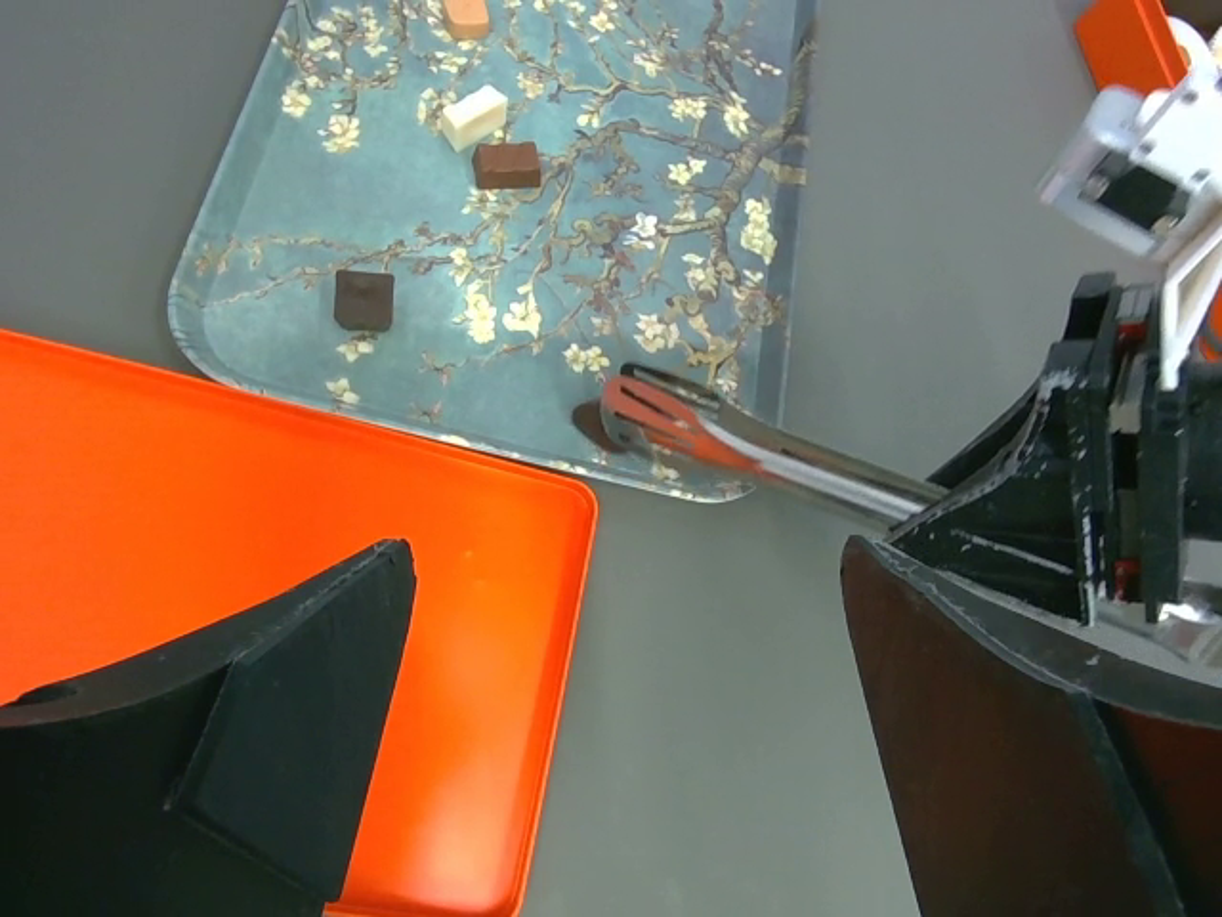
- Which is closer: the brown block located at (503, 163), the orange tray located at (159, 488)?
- the orange tray
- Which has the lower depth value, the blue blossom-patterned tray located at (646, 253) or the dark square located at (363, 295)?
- the dark square
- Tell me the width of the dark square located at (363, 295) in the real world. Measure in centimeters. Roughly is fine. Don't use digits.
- three centimetres
